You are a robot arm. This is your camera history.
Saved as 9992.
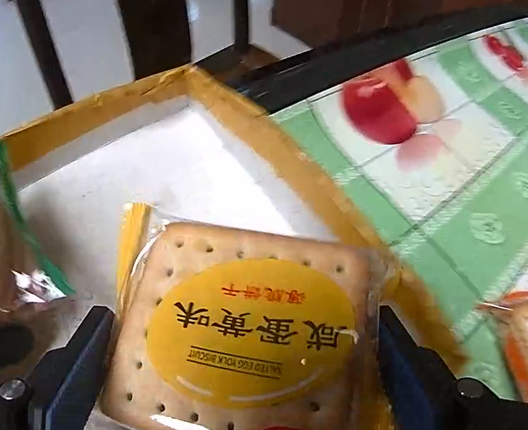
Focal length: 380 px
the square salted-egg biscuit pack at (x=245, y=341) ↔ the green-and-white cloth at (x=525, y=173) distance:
9.0 in
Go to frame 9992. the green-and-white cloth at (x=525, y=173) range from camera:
8.6 in
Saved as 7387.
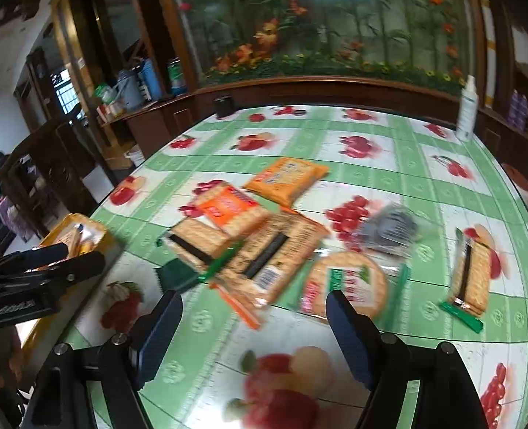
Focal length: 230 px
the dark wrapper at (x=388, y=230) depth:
7.3 in
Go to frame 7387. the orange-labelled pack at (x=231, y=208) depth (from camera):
10.6 in
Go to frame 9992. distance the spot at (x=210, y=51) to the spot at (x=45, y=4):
53.9 in
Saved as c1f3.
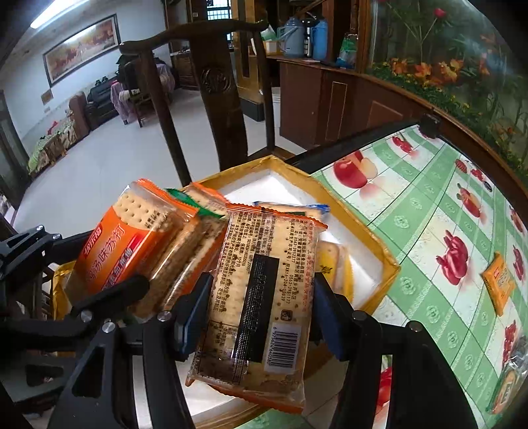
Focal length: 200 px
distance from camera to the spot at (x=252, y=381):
3.0 in
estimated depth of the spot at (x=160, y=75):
80.8 in
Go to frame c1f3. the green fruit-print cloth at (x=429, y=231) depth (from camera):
8.2 in
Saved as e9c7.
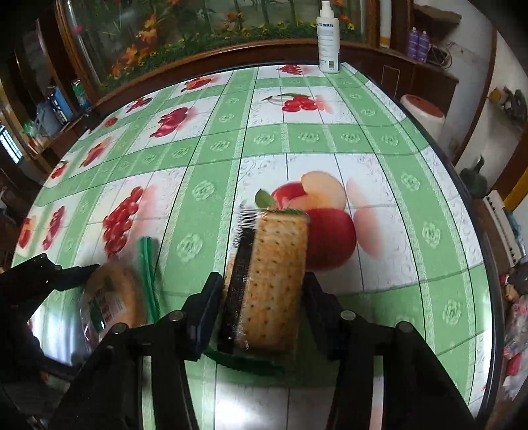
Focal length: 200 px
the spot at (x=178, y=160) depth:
8.5 in
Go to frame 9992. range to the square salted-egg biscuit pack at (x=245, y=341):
3.8 in
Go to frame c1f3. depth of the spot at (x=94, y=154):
77.7 in
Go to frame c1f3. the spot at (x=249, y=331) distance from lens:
3.6 in
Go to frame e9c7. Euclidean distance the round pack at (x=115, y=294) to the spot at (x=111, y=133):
15.8 in
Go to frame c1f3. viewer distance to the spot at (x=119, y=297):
3.4 in
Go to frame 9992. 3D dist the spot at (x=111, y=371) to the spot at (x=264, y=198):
4.2 in
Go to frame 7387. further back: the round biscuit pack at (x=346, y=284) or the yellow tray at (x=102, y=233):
the yellow tray
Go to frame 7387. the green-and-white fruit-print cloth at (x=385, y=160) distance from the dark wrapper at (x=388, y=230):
8.2 in
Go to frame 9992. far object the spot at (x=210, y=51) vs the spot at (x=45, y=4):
the spot at (x=45, y=4)
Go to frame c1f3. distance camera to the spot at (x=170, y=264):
4.8 in
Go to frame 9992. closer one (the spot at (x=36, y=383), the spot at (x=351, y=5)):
the spot at (x=36, y=383)
